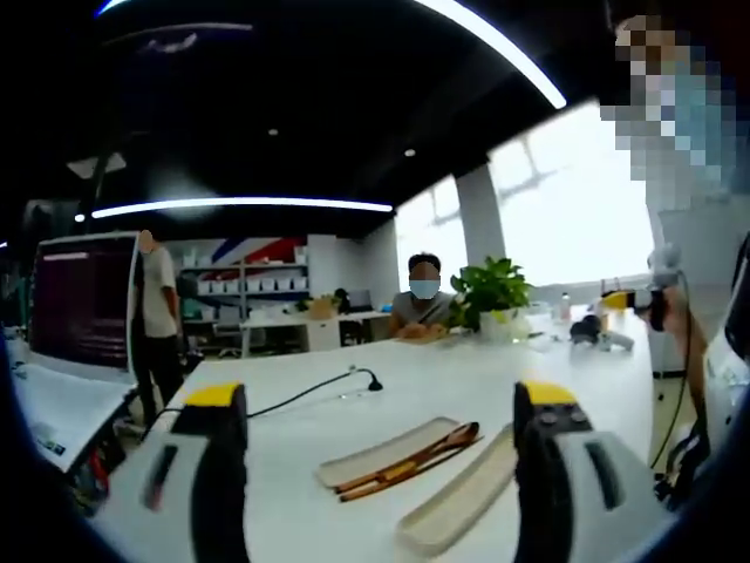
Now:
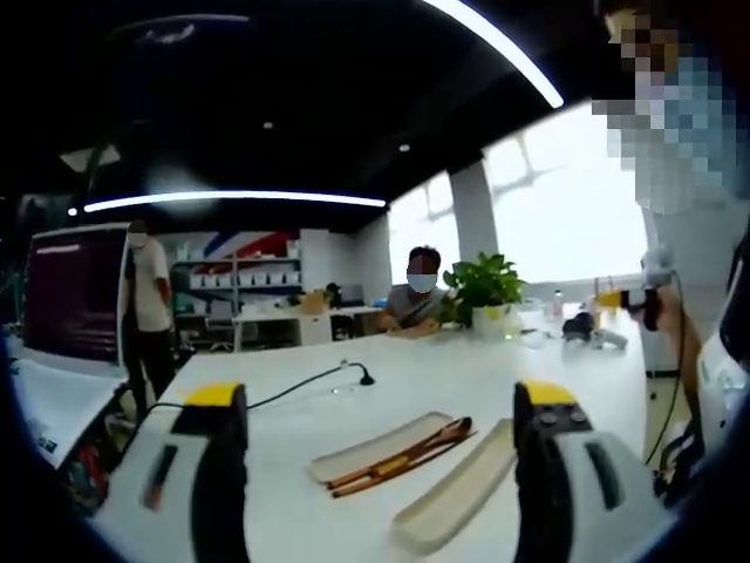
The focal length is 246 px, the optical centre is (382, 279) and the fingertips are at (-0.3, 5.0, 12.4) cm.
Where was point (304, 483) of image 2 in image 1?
[312, 488]
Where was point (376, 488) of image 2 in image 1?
[383, 492]
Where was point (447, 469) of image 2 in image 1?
[453, 474]
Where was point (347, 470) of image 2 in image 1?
[355, 475]
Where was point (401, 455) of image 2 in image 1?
[408, 460]
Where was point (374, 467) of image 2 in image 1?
[381, 472]
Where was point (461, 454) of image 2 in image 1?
[467, 459]
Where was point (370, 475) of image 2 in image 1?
[378, 480]
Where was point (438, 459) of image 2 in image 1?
[445, 464]
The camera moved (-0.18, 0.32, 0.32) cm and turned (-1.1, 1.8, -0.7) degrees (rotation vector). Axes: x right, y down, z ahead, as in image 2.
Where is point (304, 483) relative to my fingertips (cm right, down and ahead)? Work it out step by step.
In image 1: (312, 488)
Lens distortion: too large to triangulate
Depth by eye ≈ 21.1 cm
Right of the camera ≈ -9.6 cm
Down from the camera ≈ 25.1 cm
Offset = (right, down, depth) − fingertips = (-9.6, 25.1, 21.1) − (-0.3, 5.0, 12.4) = (-9.3, 20.1, 8.7) cm
Between the fingers? no
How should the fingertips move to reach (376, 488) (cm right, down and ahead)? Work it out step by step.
In image 1: (383, 492)
Lens distortion: too large to triangulate
Depth by eye ≈ 20.9 cm
Right of the camera ≈ -0.7 cm
Down from the camera ≈ 24.4 cm
Offset = (right, down, depth) − fingertips = (-0.7, 24.4, 20.9) − (-0.3, 5.0, 12.4) = (-0.4, 19.4, 8.5) cm
Between the fingers? no
